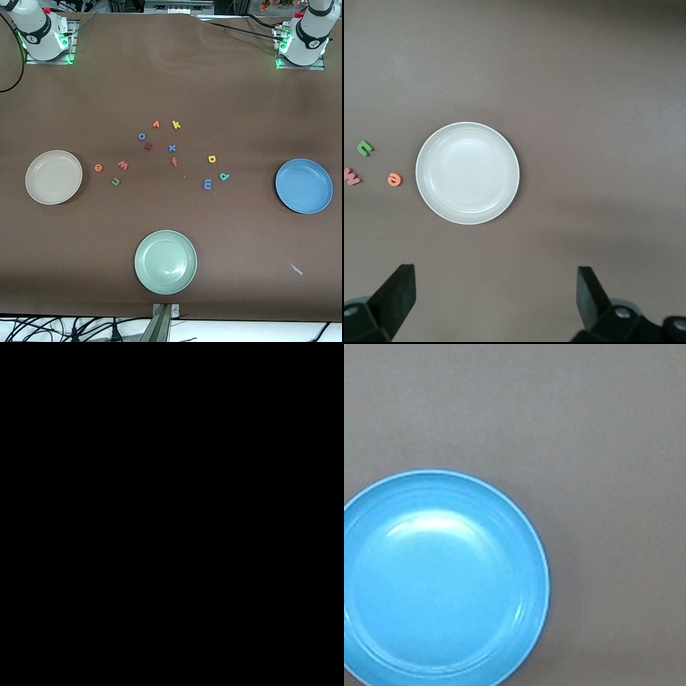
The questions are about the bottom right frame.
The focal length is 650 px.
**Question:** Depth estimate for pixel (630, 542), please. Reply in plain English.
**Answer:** I'd estimate 573 mm.

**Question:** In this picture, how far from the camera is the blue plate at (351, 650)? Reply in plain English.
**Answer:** It's roughly 530 mm from the lens.

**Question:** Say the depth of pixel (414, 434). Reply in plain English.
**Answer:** Depth: 554 mm.

